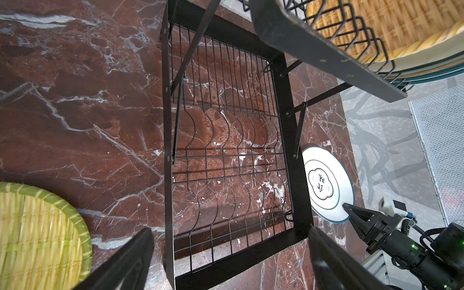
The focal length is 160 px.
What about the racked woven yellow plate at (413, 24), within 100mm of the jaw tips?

no

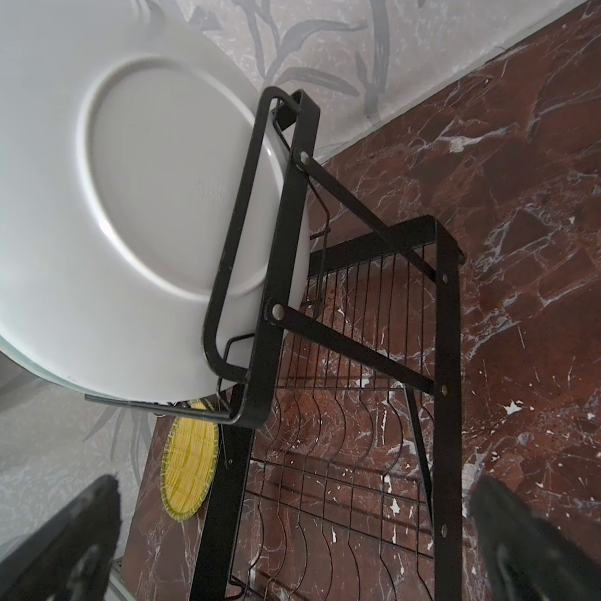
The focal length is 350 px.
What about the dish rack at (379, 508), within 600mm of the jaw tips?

yes

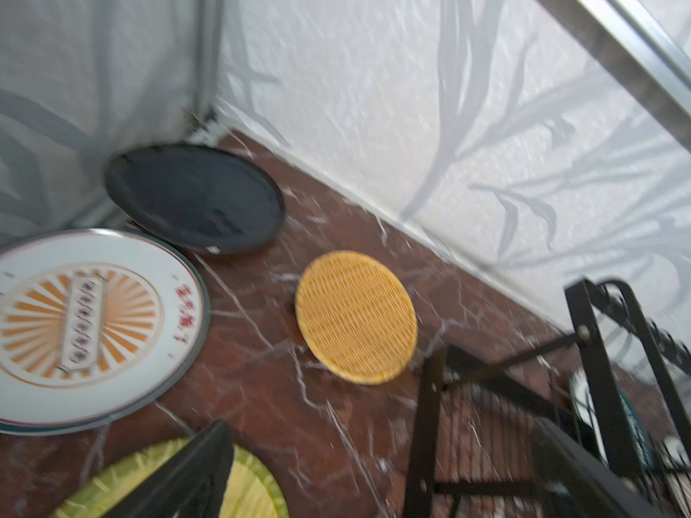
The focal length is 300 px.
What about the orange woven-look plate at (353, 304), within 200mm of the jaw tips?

no

